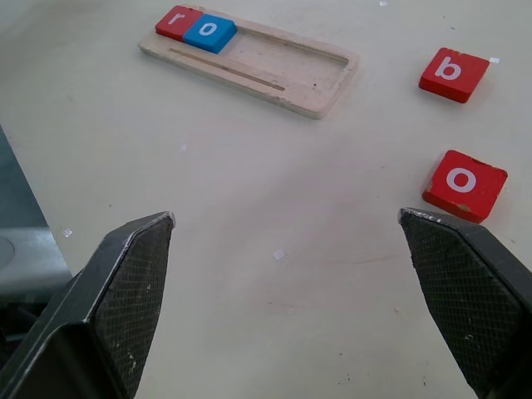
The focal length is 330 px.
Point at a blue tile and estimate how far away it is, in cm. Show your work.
Position in the image: (211, 32)
Endpoints: (192, 26), (229, 39)
Size in pixels = √((229 - 192)² + (39 - 26)²) = 39 px
Physical size ≈ 3.2 cm
Depth = focal length · physical size / size in pixels = 330 · 3.2 / 39 = 27.1 cm
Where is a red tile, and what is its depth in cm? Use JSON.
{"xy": [464, 187], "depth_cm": 16.5}
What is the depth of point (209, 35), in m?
0.252
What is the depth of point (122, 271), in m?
0.066
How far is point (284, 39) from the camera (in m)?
0.244
